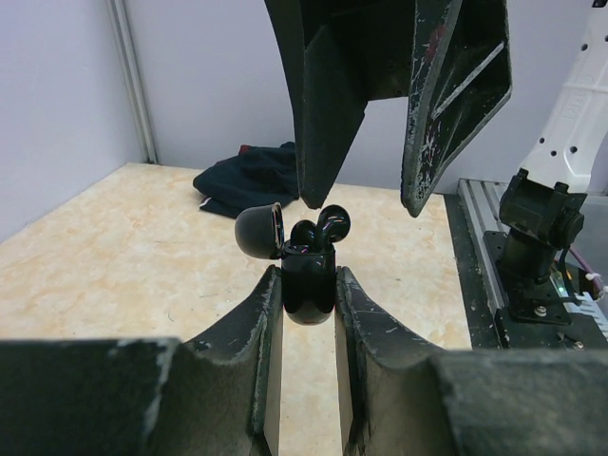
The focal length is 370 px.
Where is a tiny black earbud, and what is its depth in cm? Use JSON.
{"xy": [332, 225], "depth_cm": 14.5}
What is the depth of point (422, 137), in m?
0.130
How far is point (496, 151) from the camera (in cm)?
75.2
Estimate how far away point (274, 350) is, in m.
0.101
